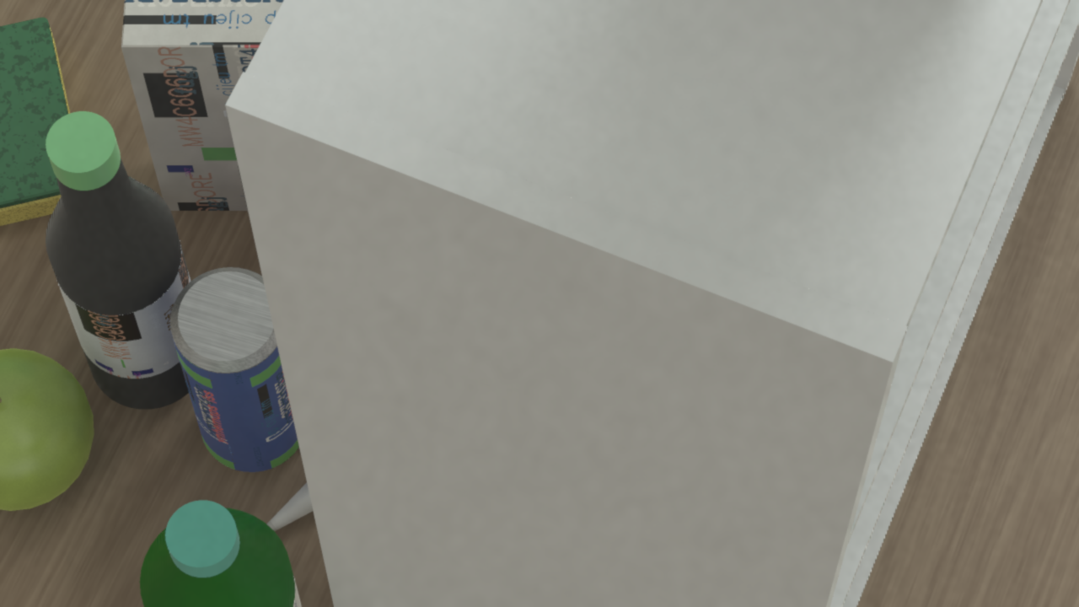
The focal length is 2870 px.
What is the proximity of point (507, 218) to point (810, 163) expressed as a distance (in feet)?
0.298

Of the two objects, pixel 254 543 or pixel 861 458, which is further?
pixel 254 543

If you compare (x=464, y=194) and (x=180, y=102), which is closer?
(x=464, y=194)

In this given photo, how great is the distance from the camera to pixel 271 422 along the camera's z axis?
137.3cm

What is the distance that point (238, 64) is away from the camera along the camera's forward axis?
1.345 meters

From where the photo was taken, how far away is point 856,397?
85.1cm

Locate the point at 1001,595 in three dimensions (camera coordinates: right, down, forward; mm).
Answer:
(225, 142, 1398)

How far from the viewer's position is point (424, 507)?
110.7 centimetres

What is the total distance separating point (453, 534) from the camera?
1122mm

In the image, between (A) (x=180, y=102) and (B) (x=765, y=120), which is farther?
(A) (x=180, y=102)

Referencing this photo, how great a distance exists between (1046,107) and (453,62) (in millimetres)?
698

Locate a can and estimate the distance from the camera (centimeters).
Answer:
[234, 369], 130.7 centimeters

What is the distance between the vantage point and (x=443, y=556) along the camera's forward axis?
115.1 cm

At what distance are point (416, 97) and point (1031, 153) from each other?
0.692m

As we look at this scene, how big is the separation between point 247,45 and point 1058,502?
0.456m

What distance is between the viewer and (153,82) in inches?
53.56

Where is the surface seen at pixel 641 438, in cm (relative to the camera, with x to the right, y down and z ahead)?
(3.4, 4.5, 95.1)

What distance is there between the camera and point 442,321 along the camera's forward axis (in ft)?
3.062
